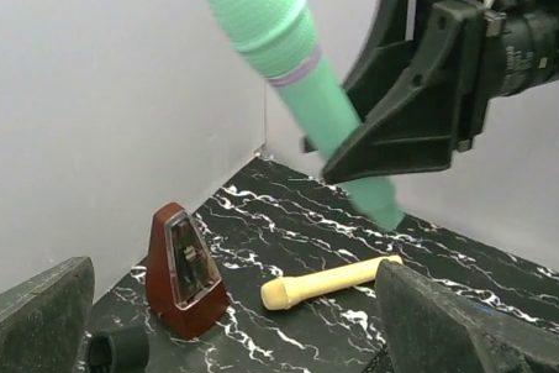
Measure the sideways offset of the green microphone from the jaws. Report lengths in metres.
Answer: Right by 0.010m
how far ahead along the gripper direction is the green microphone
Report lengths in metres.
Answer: Approximately 0.139m
